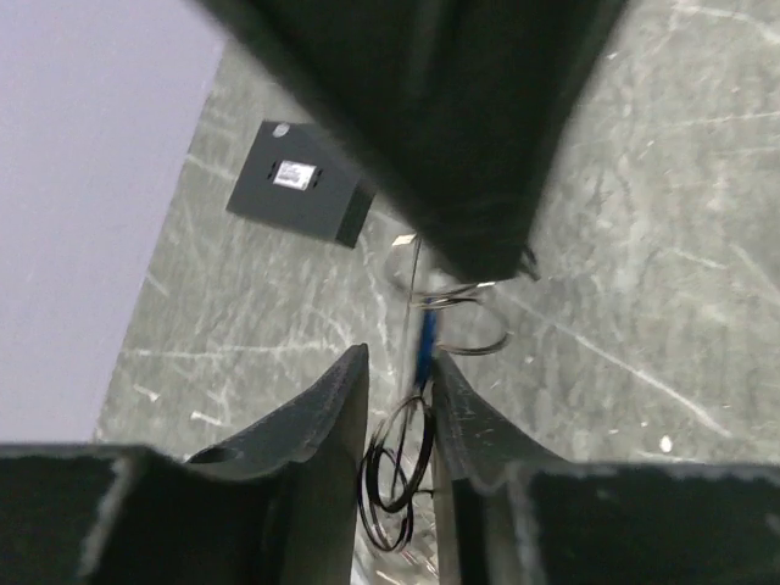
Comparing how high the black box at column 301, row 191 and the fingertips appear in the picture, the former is higher.
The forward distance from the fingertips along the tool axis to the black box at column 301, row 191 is 28.8cm.
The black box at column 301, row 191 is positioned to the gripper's left.
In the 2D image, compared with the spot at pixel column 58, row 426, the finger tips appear higher.
